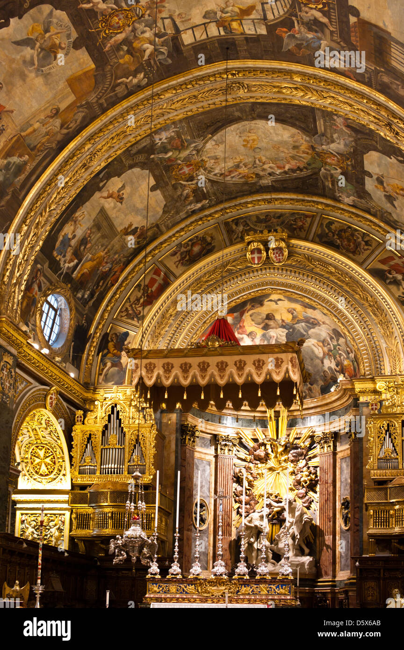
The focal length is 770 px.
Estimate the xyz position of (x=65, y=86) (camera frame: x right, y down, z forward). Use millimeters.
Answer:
(-2673, -4680, 15188)

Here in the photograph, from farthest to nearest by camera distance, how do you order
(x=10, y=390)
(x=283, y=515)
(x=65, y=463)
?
(x=283, y=515) → (x=65, y=463) → (x=10, y=390)

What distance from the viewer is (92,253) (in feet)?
63.4

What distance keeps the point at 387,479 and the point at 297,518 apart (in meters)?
4.28

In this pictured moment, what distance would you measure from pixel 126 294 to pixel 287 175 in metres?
5.35

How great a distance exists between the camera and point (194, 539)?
70.6 feet

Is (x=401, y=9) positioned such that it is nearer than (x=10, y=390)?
Yes

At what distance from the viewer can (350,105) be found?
53.1 ft

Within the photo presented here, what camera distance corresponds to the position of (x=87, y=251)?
62.7 ft

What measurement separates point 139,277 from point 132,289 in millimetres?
386

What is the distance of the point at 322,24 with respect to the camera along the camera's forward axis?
47.4 feet

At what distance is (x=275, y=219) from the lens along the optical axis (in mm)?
21312

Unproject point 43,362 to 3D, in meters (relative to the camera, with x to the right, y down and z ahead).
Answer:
(-3.65, 0.87, 17.84)

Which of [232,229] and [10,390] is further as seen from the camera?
[232,229]

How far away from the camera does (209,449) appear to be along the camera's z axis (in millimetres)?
22844

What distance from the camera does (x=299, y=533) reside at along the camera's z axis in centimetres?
2208

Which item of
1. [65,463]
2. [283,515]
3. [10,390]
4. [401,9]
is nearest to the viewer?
[401,9]

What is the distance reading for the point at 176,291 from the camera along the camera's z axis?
71.6 feet

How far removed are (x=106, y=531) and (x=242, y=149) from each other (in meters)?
9.86

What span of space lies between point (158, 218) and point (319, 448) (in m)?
8.20

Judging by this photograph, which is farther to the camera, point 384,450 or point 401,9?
point 384,450

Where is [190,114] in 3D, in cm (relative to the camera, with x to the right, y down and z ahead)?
(-26, -472, 1734)

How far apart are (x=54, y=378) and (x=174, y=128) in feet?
21.4
